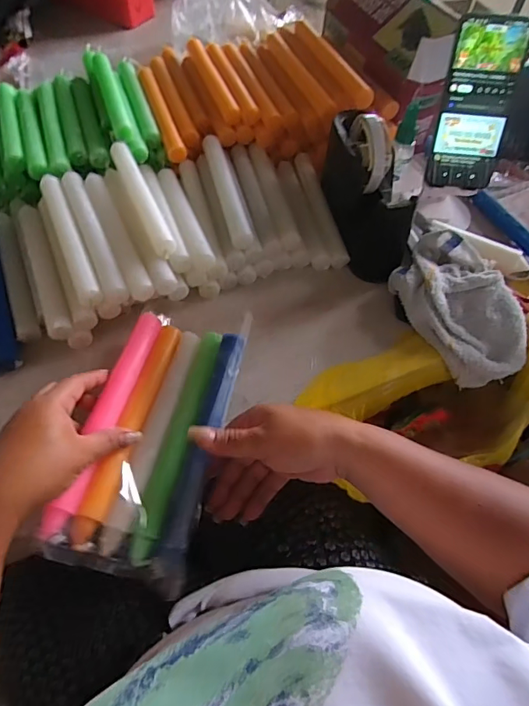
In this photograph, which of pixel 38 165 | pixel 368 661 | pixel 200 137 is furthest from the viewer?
pixel 200 137

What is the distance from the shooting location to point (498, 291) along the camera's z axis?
0.472 m

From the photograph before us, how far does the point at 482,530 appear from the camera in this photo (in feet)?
1.047

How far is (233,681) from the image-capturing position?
232mm

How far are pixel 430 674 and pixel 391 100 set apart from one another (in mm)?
612

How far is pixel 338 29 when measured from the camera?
0.678 meters

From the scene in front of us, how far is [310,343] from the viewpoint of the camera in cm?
46.6

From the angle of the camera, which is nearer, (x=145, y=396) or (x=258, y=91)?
(x=145, y=396)

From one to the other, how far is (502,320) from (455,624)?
33.2 cm

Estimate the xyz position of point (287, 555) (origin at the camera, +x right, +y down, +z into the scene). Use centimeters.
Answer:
(2.4, 21.1, 47.3)

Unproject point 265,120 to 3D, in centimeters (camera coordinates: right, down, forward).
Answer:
(0.1, -29.9, 58.3)

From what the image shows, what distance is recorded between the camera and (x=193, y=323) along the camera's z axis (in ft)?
1.526

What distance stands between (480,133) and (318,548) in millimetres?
480

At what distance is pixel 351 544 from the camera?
48.6cm

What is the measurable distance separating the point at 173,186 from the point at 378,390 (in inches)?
13.48

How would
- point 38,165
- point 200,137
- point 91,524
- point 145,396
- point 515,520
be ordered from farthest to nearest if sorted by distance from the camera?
1. point 200,137
2. point 38,165
3. point 145,396
4. point 91,524
5. point 515,520

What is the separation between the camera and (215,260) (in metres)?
0.474

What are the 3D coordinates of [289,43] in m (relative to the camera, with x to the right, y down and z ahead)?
(0.035, -0.440, 0.642)

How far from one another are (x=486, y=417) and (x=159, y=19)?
940 mm

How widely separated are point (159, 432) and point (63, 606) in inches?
9.53

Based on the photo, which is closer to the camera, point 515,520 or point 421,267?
point 515,520

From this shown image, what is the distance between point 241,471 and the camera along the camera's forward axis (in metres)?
0.390

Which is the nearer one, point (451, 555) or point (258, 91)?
point (451, 555)
